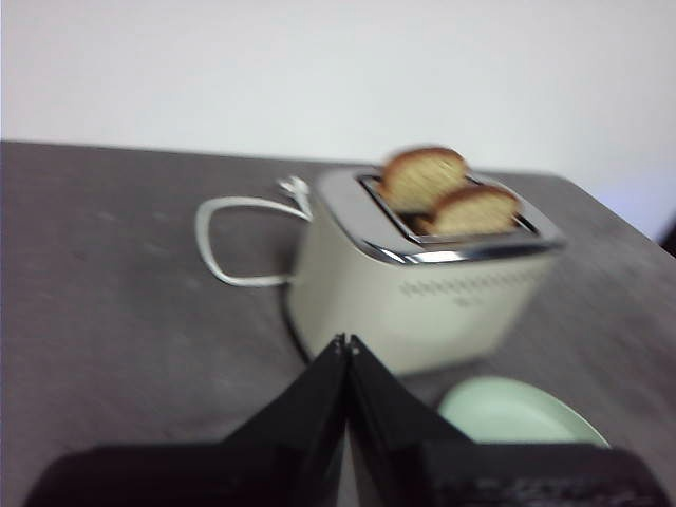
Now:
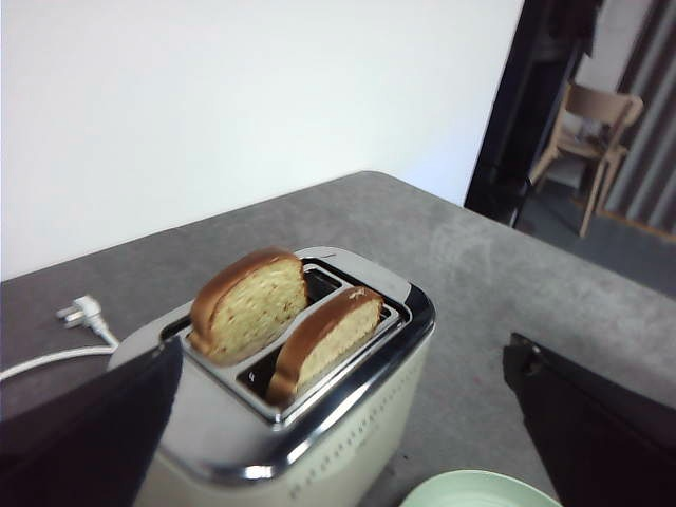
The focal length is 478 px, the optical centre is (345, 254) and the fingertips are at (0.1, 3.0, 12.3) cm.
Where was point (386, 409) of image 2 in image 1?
[491, 290]
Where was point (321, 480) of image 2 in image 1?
[427, 301]
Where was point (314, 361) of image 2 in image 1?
[450, 218]
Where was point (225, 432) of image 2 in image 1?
[378, 231]
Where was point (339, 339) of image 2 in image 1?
[476, 216]
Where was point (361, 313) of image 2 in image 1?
[499, 204]
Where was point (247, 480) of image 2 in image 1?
[384, 254]
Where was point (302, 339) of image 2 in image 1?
[449, 196]
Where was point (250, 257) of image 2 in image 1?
[432, 146]
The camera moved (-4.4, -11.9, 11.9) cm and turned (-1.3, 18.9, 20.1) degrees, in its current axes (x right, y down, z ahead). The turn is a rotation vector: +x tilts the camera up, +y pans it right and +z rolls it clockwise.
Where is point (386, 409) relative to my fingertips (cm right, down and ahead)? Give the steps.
In image 1: (491, 290)
Lens distortion: small
Without the rotation = (491, 290) rotated by (1.3, -18.9, -20.1) degrees = (333, 255)
Disparity in y = 255 − 409 = -154 px
Pixels from centre = 255 − 254 = 1 px
Depth = (focal length × move down − pixels from centre × move ahead) ÷ disparity = (478 × (-11.9) − 1 × 11.9) ÷ (-154) = (-5688.2 − 11.9) ÷ (-154) = -5700.1 ÷ (-154) = 37.0 cm
Right of the camera = (x − centre x) × depth ÷ focal length = (386 − 345) × 37.0 ÷ 478 = 3.2 cm
Down from the camera = (y − centre y) × depth ÷ focal length = (409 − 254) × 37.0 ÷ 478 = 12.0 cm
Offset = (right, down, depth) − fingertips = (3.2, 12.0, 37.0) − (0.1, 3.0, 12.3) = (3.1, 9.0, 24.7) cm
Would the fingertips close on that exact spot? no
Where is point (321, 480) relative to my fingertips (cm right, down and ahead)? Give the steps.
In image 1: (427, 301)
Lens distortion: small
Without the rotation = (427, 301) rotated by (1.3, -18.9, -20.1) degrees = (280, 287)
Disparity in y = 287 − 480 = -193 px
Pixels from centre = 287 − 254 = 33 px
Depth = (focal length × move down − pixels from centre × move ahead) ÷ disparity = (478 × (-11.9) − 33 × 11.9) ÷ (-193) = (-5688.2 − 392.7) ÷ (-193) = -6080.9 ÷ (-193) = 31.5 cm
Right of the camera = (x − centre x) × depth ÷ focal length = (321 − 345) × 31.5 ÷ 478 = -1.6 cm
Down from the camera = (y − centre y) × depth ÷ focal length = (480 − 254) × 31.5 ÷ 478 = 14.9 cm
Offset = (right, down, depth) − fingertips = (-1.6, 14.9, 31.5) − (0.1, 3.0, 12.3) = (-1.7, 11.9, 19.2) cm
Would the fingertips close on that exact spot? no
